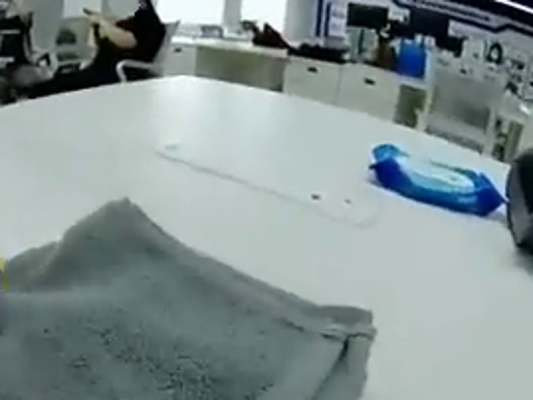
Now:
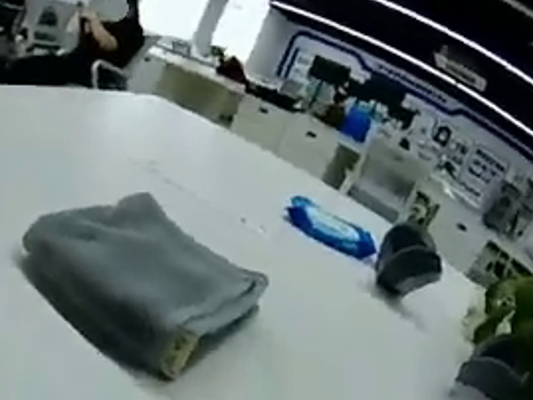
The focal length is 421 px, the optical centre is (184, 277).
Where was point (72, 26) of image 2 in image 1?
[90, 38]
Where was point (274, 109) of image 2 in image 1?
[323, 65]
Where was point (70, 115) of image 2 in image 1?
[66, 121]
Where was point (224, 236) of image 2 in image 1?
[290, 233]
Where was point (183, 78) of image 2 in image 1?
[220, 57]
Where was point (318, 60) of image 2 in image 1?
[352, 8]
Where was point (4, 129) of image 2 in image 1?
out of view
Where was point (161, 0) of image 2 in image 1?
out of view
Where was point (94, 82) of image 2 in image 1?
[121, 82]
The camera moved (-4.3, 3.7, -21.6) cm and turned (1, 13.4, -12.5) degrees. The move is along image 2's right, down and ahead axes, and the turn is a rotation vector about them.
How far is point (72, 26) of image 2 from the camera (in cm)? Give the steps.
Match in image 1: (90, 38)
Lens distortion: too large to triangulate
Depth ≈ 354.2 cm
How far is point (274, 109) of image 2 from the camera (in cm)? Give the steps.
Match in image 1: (323, 65)
Lens distortion: too large to triangulate
Depth ≈ 272.8 cm
